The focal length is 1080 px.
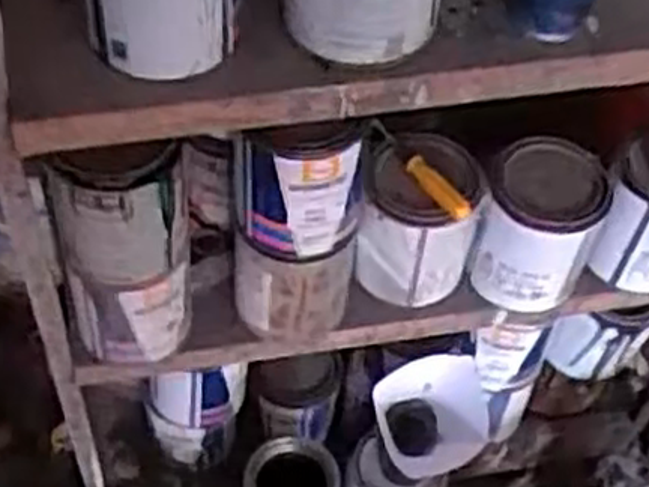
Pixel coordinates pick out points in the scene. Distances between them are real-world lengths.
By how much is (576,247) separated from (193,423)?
47.4 centimetres

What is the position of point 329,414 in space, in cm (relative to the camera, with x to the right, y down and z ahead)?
(0.6, 20.2, 126.9)

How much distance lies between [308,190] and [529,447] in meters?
0.702

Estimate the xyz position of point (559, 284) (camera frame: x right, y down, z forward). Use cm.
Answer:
(22.2, 4.0, 104.4)

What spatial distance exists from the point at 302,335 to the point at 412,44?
34.6 centimetres

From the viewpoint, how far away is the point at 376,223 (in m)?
0.997

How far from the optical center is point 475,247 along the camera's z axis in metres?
1.045

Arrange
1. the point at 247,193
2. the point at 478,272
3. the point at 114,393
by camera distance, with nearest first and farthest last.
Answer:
the point at 247,193 < the point at 478,272 < the point at 114,393

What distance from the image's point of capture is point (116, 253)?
0.863 meters

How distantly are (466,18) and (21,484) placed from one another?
922 millimetres

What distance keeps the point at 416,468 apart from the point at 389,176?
0.989 ft

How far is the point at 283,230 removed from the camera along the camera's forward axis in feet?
2.994

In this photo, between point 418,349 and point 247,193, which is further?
point 418,349

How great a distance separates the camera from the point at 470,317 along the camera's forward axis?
108.8 centimetres

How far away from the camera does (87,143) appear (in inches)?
29.59

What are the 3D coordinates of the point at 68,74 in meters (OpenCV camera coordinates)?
(-0.203, -0.134, 0.845)

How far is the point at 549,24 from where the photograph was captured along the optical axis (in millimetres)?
797

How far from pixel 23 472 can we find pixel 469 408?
63.8 cm

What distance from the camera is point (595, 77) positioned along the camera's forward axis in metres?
0.817

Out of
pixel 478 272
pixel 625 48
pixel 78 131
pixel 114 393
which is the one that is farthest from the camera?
pixel 114 393

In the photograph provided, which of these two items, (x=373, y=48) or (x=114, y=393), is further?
(x=114, y=393)

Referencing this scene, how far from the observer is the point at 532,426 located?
55.91 inches

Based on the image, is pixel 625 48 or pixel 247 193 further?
pixel 247 193
